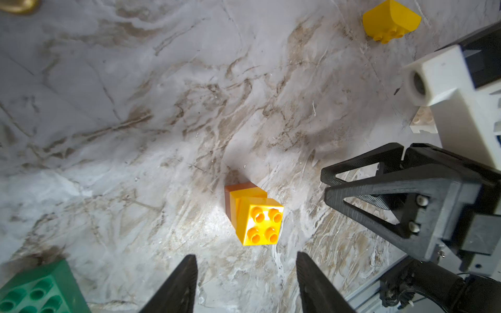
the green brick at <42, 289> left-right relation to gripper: left
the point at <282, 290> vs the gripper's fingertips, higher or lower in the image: lower
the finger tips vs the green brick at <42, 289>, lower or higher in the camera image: higher
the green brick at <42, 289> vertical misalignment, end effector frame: down: 46 mm
